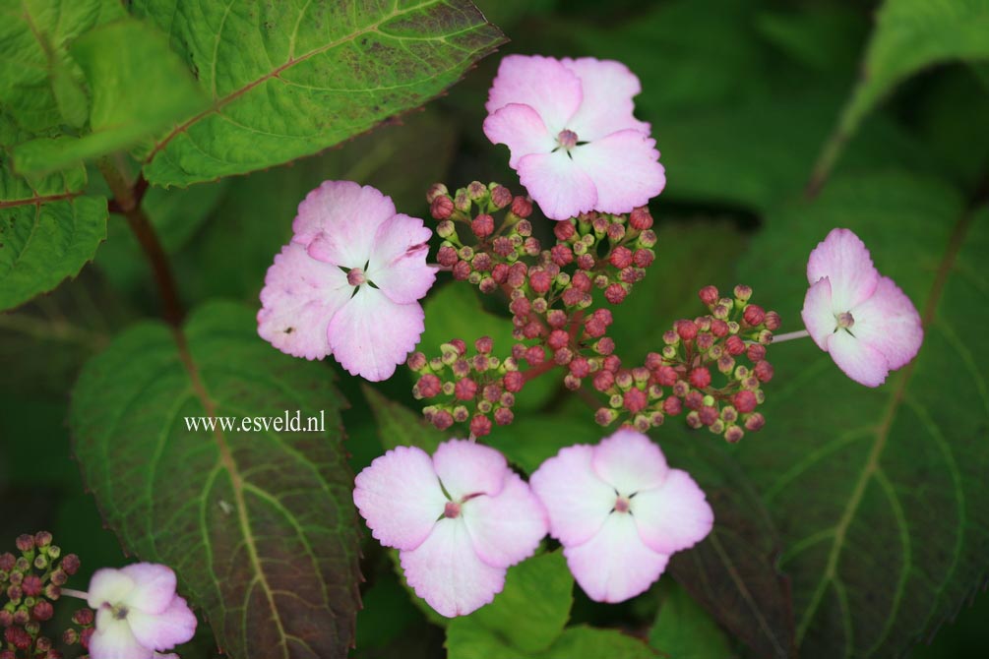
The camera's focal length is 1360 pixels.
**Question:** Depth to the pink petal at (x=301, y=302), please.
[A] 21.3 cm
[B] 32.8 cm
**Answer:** [A]

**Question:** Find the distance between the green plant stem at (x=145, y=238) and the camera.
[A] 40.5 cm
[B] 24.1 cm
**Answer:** [B]

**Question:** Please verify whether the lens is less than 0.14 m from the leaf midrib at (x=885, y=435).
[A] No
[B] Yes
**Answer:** [A]

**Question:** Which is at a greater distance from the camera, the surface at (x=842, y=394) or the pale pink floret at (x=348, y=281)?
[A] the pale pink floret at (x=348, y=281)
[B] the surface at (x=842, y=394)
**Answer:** [B]

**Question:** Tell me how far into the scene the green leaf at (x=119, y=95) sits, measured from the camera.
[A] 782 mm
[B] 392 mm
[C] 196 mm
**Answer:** [C]

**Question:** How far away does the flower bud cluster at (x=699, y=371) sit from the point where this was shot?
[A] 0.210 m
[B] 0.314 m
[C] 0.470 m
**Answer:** [A]

